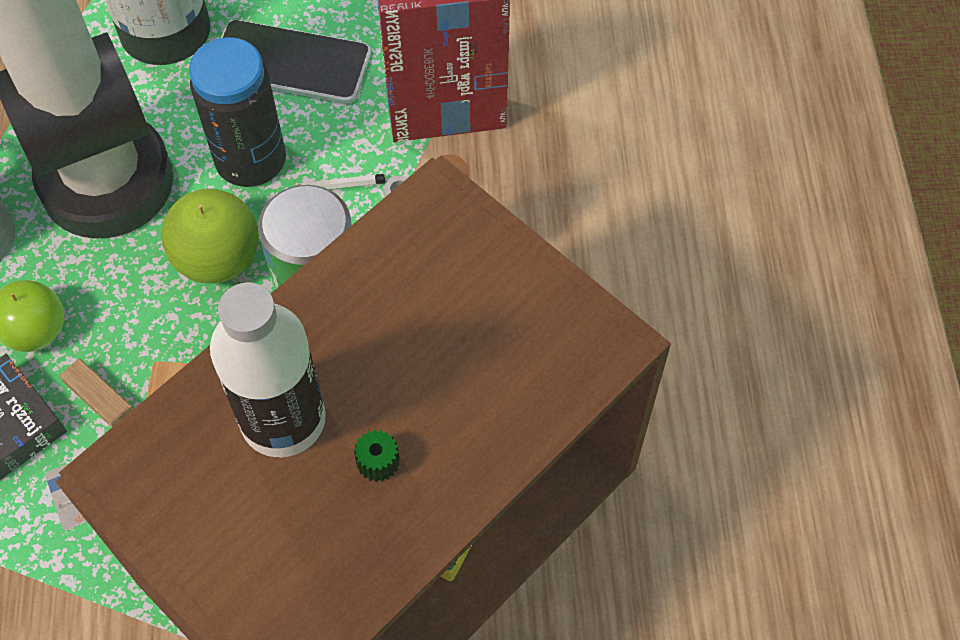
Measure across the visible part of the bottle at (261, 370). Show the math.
Physical span ~ 5.3 cm
Opposite edges: (221, 381), (311, 357)
Span in pixels = sqrt((311 - 221)**2 + (381 - 357)**2) = 93 px
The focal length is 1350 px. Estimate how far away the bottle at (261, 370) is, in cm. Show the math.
Distance = focal length * physical span / span in pixels = 1350 * 5.3 / 93 = 76.9 cm
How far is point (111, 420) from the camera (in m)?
1.089
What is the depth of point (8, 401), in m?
1.088
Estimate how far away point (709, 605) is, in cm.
103.7
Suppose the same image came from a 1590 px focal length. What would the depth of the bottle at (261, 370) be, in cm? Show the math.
Distance = focal length * physical span / span in pixels = 1590 * 5.3 / 93 = 90.6 cm
